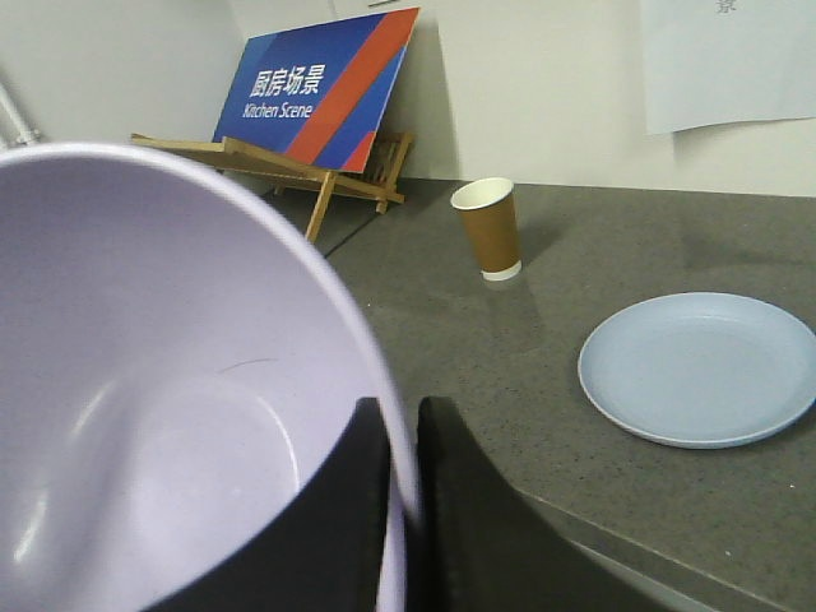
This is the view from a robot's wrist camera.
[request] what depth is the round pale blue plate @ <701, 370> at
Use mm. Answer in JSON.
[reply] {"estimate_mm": 661}
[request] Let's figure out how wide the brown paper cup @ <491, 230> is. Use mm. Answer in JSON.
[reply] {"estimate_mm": 72}
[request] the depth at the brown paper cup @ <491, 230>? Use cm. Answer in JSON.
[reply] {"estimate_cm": 89.0}
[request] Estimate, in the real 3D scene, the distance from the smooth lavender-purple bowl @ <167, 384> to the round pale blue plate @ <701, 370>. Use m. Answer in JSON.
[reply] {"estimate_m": 0.623}
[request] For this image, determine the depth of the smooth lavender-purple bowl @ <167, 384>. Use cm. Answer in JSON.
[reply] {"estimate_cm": 16.3}
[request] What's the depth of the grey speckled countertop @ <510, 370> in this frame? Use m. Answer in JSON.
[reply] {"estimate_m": 0.762}
